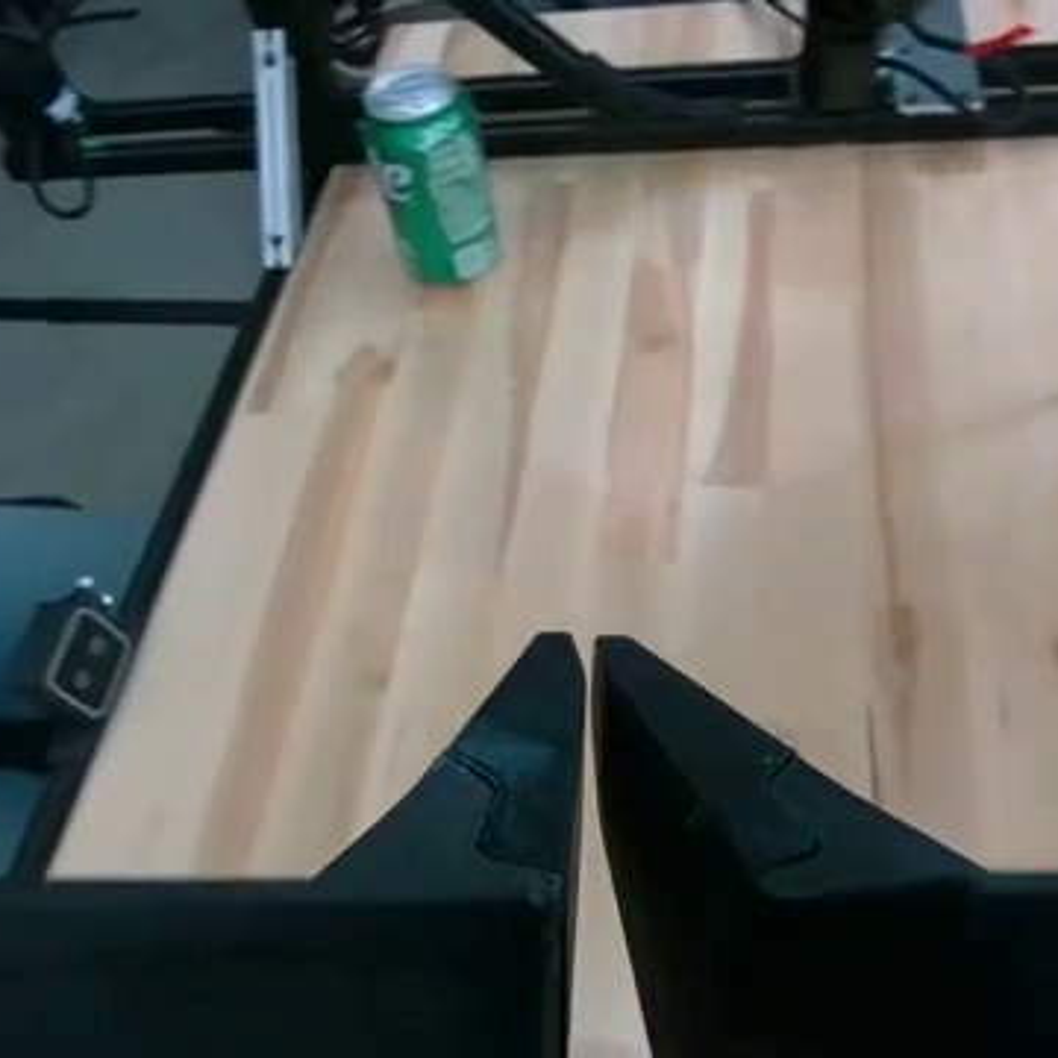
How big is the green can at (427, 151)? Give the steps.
Real size ≈ 12.7 cm
Edges: (401, 69), (470, 281)
Size in pixels = √((470 - 401)² + (281 - 69)²) = 223 px
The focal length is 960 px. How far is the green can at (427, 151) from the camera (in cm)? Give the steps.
Depth = focal length · real size / size in pixels = 960 · 12.7 / 223 = 54.7 cm
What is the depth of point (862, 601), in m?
0.447
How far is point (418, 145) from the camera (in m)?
0.522
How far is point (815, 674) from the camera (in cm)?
43.1
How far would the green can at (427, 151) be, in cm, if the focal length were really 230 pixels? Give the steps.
Depth = focal length · real size / size in pixels = 230 · 12.7 / 223 = 13.1 cm
